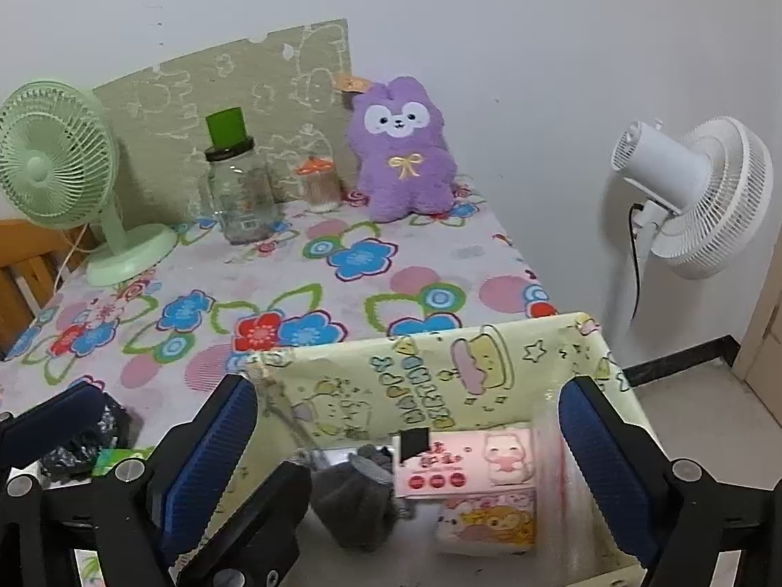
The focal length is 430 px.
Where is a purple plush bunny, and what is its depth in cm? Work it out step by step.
Location: (408, 169)
Opposite edges: (359, 157), (444, 140)
Apparent size = sqrt((444 - 359)^2 + (157 - 140)^2) = 87 px
Real size: about 12.1 cm
Distance from the camera = focal length * real size / apparent size = 430 * 12.1 / 87 = 59.8 cm
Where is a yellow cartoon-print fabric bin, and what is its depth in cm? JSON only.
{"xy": [323, 396], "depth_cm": 23.9}
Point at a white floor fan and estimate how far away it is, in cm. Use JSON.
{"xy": [707, 186], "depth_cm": 54.5}
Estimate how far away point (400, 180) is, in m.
0.56
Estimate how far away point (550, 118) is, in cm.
68.4
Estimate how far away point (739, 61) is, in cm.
63.2
